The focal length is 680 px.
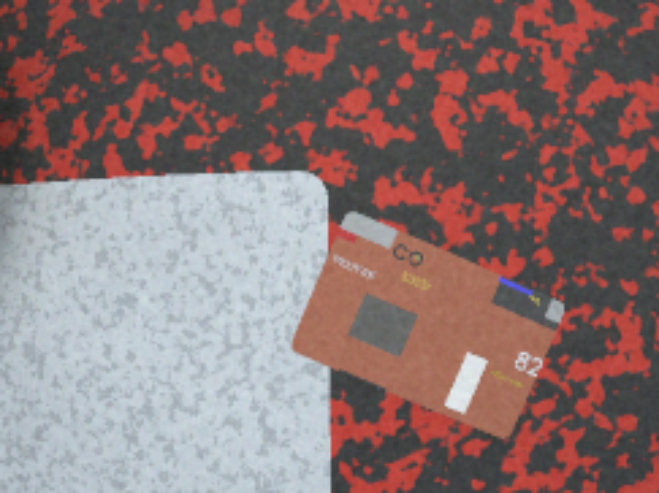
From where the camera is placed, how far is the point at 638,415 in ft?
0.759

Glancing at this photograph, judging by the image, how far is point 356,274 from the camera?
0.239m

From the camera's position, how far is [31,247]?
249mm

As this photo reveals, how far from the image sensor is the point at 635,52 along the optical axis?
0.781 ft

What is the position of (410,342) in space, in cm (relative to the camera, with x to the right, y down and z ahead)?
(2.9, 3.4, 23.7)

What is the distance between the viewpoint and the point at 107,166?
0.815ft

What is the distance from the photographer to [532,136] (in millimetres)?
239

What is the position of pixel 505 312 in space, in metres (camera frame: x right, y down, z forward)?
(0.062, 0.023, 0.235)

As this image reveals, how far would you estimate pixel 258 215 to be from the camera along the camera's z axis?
0.243 m

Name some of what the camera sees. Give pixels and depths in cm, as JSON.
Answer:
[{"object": "card", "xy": [427, 326], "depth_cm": 23.7}]

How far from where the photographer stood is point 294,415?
0.239 meters
